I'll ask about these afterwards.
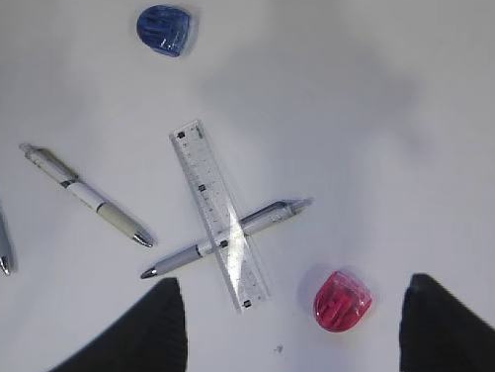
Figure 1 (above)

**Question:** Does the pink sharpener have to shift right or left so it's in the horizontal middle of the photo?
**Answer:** left

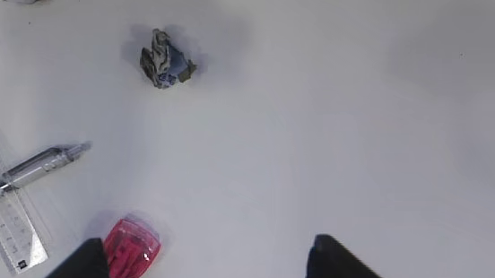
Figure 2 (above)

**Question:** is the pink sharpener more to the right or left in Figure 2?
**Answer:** left

